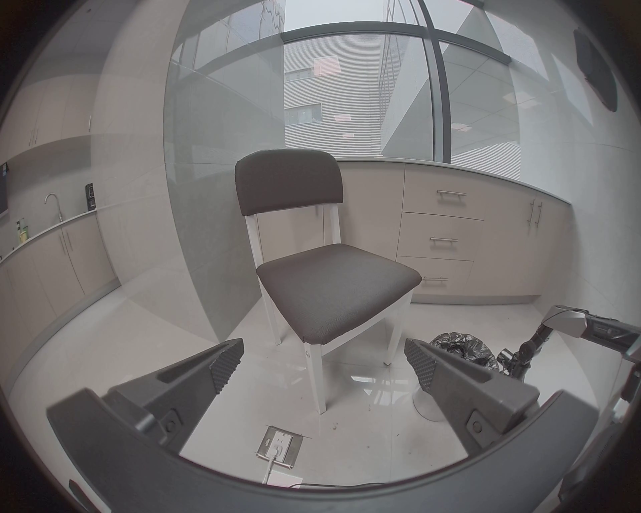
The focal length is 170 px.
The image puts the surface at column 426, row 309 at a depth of ninety-two centimetres.
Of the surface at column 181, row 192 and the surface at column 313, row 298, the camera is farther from the surface at column 181, row 192.
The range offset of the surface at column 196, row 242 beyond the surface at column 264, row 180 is nine centimetres.
